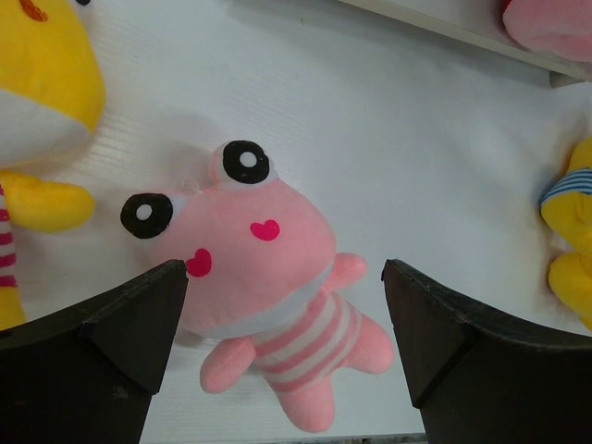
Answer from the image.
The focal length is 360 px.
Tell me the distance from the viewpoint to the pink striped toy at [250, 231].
about 7.7 in
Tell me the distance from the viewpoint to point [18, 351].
about 2.4 in
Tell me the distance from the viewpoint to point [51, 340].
about 2.8 in
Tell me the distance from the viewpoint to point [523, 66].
about 17.6 in
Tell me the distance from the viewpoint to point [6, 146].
about 6.0 in
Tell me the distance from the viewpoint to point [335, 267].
about 9.8 in
